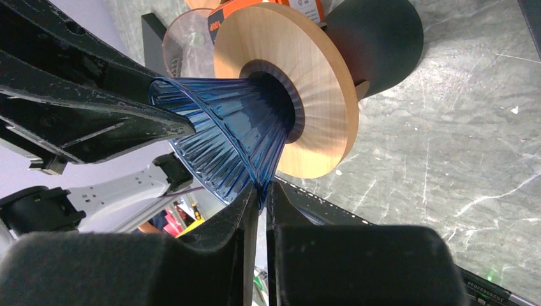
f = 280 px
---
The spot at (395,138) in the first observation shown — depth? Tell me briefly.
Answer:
Estimated at 11.9 inches.
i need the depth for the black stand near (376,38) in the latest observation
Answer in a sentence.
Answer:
It's 8.1 inches away.
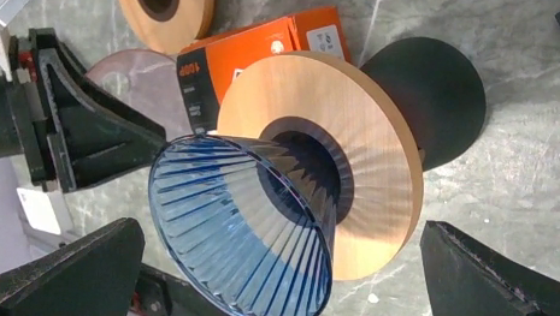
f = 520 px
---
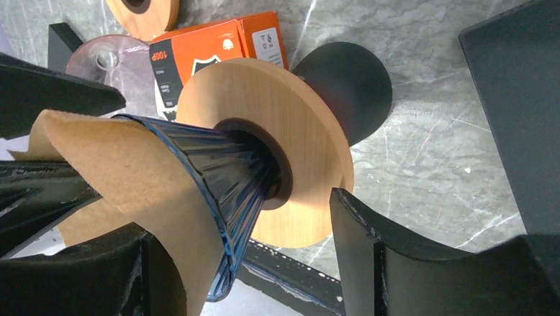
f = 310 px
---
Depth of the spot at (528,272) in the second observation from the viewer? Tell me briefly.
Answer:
Roughly 3.9 inches from the viewpoint.
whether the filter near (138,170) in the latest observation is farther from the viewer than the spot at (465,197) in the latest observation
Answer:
No
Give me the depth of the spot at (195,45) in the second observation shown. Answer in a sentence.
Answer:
I'd say 16.7 inches.
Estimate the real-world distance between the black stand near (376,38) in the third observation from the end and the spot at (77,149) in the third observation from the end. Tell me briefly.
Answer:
Around 8.7 inches, point to point.
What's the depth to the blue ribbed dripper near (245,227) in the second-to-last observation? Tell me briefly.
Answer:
10.4 inches, roughly.
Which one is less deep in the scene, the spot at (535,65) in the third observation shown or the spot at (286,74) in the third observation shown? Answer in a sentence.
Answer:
The spot at (286,74) in the third observation shown is in front.
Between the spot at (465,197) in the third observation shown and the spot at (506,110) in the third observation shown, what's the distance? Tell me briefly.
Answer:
Roughly 3.8 inches in a straight line.
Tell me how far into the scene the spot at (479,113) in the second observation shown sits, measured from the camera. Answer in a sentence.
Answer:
The camera is 13.0 inches from the spot at (479,113) in the second observation shown.
